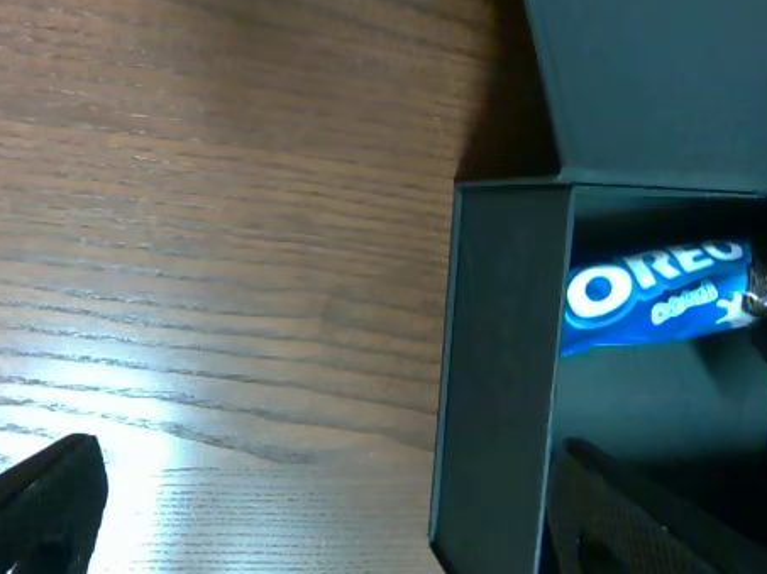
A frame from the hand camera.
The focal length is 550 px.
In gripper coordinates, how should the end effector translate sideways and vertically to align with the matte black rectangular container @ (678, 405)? Right 7.6 inches; down 4.8 inches.
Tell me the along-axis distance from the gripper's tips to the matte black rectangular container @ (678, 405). 6.3 inches.
